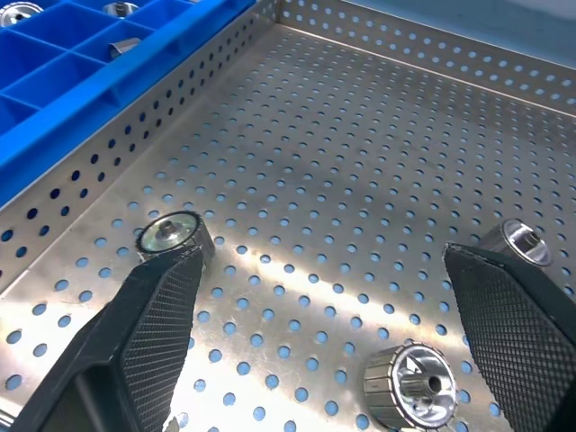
real distance the surface at 175,31 to the surface at 96,18: 3 inches
sensor-to-surface at 175,31 distance: 10 inches
measured depth of the surface at 266,359: 7 inches
shallower of the surface at 175,330 and the surface at 96,18: the surface at 175,330
viewer distance to the surface at 328,176: 11 inches
depth reading for the surface at 385,184: 11 inches
